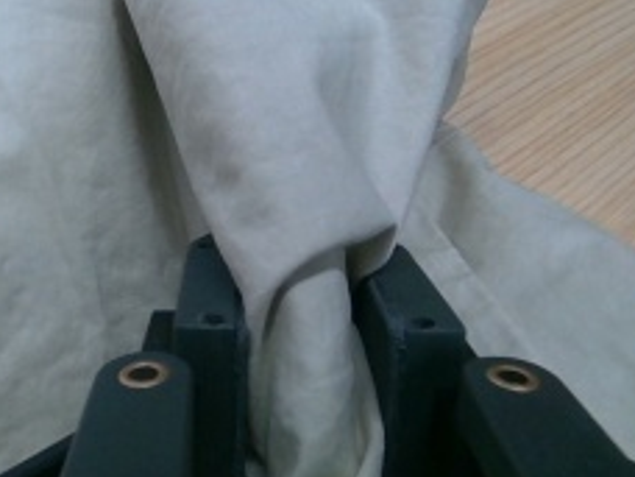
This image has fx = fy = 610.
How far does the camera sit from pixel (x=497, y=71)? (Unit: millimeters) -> I'd say 182 millimeters.
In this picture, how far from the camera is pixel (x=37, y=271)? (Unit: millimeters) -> Depth: 109 millimeters.
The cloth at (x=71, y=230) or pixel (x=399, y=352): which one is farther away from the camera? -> That would be the cloth at (x=71, y=230).
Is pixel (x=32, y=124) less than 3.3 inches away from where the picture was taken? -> No
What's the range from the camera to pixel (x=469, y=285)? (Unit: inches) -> Around 5.3 inches.
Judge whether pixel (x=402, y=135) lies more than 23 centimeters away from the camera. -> No
